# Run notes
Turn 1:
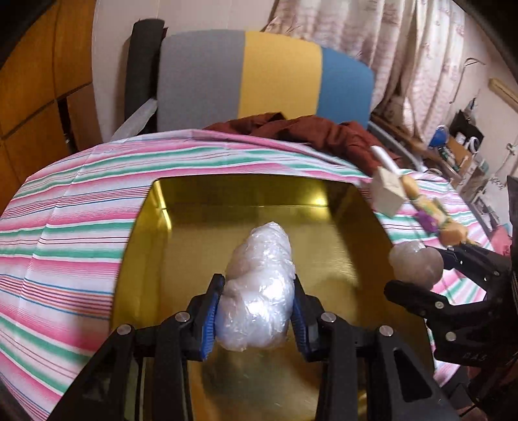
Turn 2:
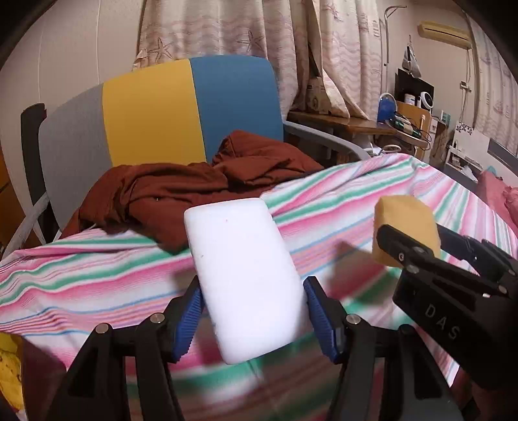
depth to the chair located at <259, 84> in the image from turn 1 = 715 mm
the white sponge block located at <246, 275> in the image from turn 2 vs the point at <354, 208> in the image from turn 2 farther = the point at <354, 208> in the image from turn 2
